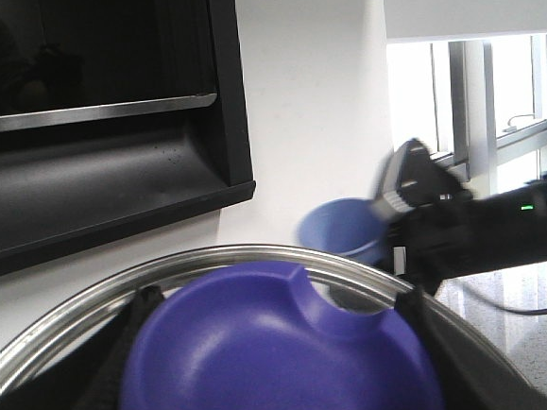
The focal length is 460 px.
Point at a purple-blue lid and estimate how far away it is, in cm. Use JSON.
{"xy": [245, 352], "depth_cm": 9.1}
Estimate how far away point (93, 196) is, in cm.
44.2
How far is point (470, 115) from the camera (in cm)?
163.7
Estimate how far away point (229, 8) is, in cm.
48.4
